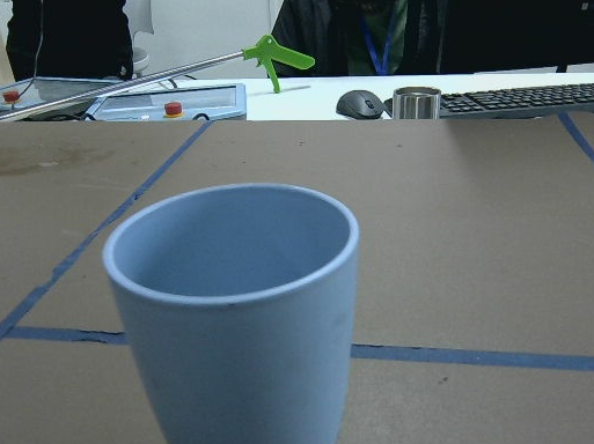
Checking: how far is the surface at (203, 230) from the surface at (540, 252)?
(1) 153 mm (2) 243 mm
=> (2)
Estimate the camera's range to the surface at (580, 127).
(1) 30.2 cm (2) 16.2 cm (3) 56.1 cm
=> (3)
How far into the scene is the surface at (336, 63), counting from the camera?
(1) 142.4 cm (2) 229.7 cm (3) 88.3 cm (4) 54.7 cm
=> (1)
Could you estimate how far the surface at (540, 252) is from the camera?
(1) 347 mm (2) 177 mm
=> (1)
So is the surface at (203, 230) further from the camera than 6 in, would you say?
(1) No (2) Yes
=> (2)
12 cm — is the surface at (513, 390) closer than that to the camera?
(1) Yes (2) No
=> (2)
